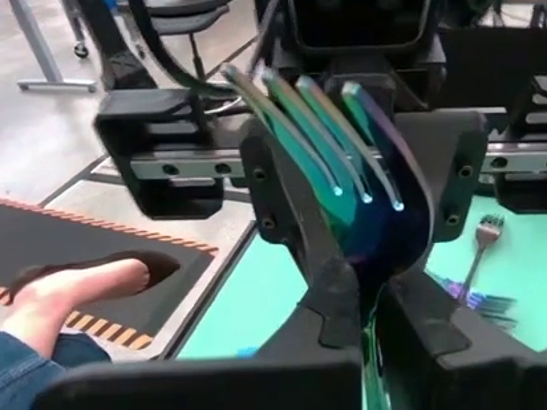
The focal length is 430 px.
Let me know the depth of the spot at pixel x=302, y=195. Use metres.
about 0.134 meters
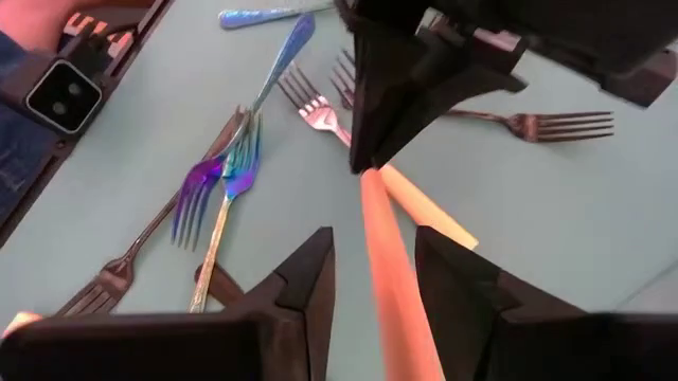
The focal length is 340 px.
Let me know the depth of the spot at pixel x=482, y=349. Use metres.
about 0.065 meters
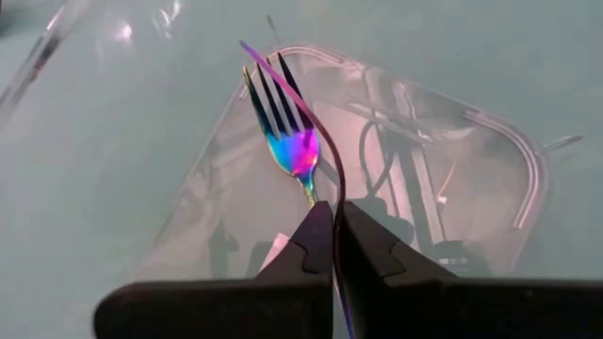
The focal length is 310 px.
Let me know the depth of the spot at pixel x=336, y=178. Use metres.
about 0.149 meters
